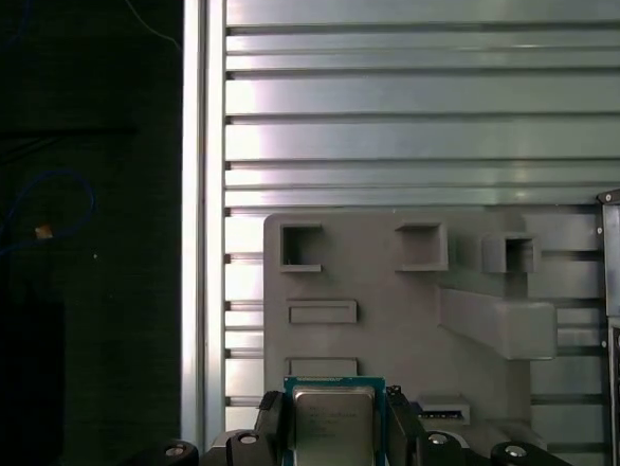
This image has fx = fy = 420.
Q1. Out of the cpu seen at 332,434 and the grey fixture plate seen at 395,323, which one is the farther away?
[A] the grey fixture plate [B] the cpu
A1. A

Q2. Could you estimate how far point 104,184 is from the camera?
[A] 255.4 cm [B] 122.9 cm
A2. B

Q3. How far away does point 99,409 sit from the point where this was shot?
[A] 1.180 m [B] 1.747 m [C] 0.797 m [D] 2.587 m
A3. A

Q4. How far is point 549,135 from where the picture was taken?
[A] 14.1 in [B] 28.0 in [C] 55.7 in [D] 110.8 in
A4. A

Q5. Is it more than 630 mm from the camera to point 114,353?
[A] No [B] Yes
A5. B

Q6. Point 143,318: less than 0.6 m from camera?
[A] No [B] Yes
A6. A

